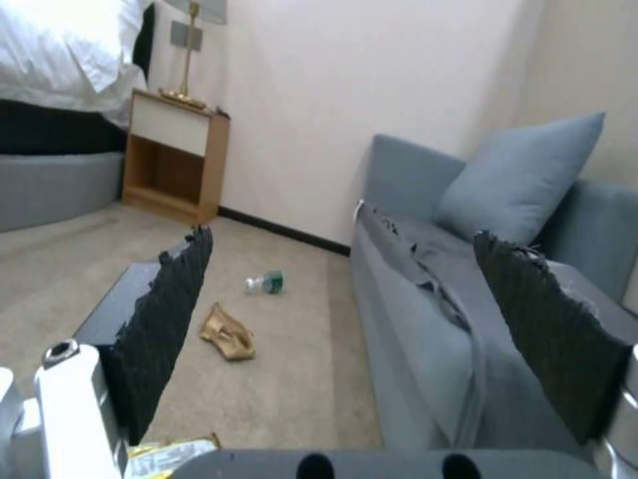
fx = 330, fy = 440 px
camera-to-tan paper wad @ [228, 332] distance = 86 cm.
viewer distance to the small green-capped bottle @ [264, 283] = 122 cm.
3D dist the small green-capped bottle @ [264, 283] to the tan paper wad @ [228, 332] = 36 cm.
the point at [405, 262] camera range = 77 cm.
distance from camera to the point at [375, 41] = 182 cm.
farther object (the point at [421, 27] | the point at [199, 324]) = The point at [421, 27].
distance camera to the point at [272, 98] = 188 cm.
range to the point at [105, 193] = 149 cm.
